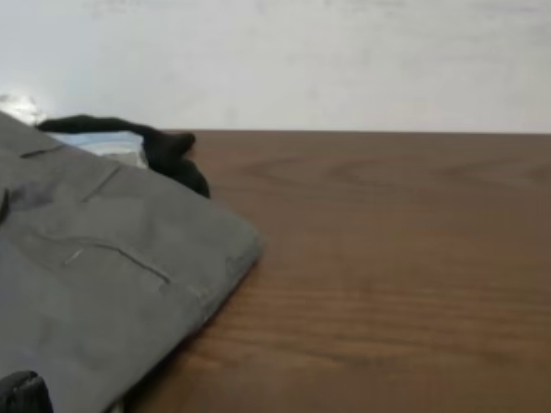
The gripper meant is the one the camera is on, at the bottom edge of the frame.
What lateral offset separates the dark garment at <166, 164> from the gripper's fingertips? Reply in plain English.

The left-right offset of the dark garment at <166, 164> with respect to the end effector is 128 millimetres left.

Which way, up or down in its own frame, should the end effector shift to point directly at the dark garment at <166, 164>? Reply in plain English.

For pointing at the dark garment at <166, 164>, the required vertical shift in gripper coordinates is down.

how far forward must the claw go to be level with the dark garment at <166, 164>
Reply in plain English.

Along where the gripper points, the separation between its tips and the dark garment at <166, 164> is 380 millimetres.

